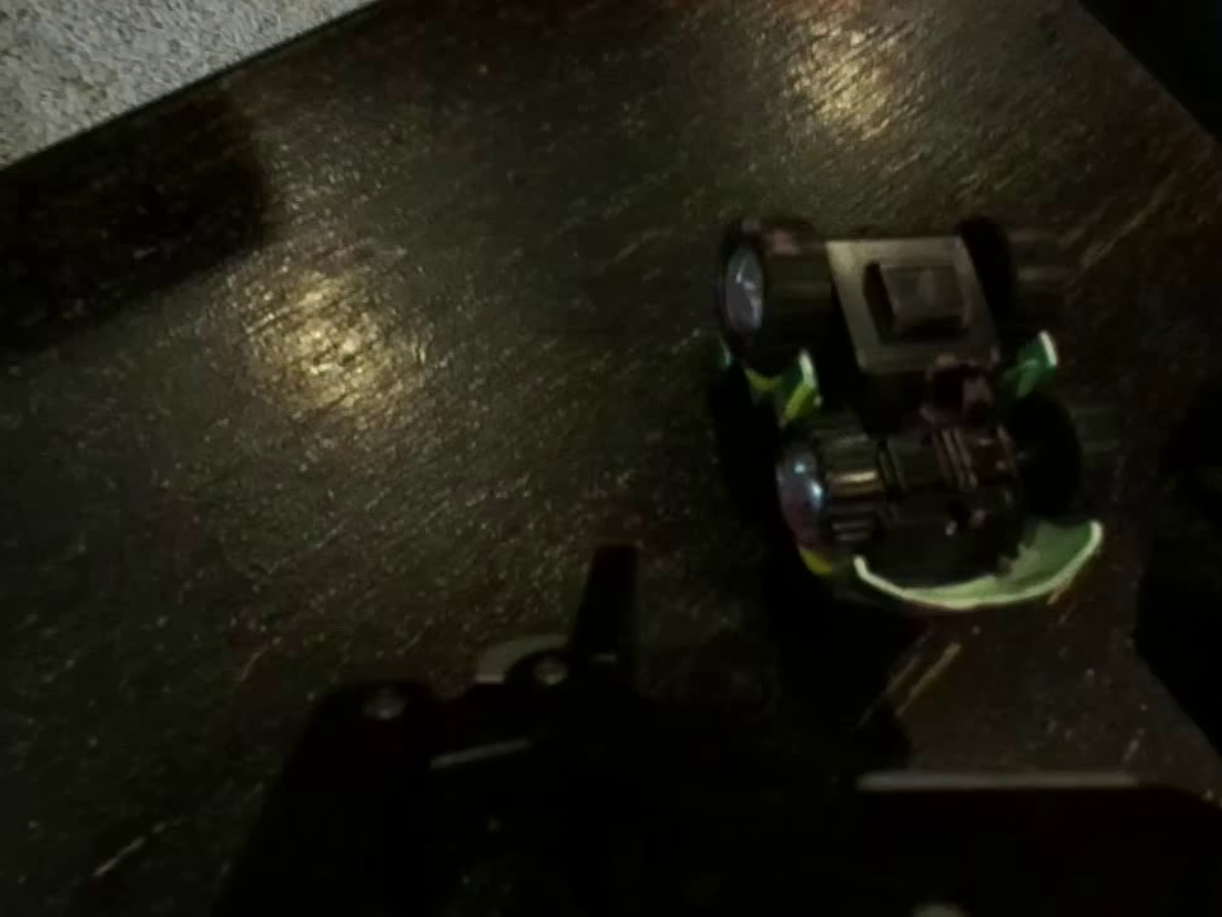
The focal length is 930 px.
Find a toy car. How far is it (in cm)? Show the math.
Position in the image: (889, 348)
Opposite edges: (883, 236), (934, 613)
Apparent size = sqrt((934 - 883)^2 + (613 - 236)^2) = 380 px
Physical size ≈ 7.1 cm
Distance from the camera = focal length * physical size / apparent size = 930 * 7.1 / 380 = 17.4 cm
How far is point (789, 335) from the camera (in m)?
0.171
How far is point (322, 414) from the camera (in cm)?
18.2
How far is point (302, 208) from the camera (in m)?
0.194
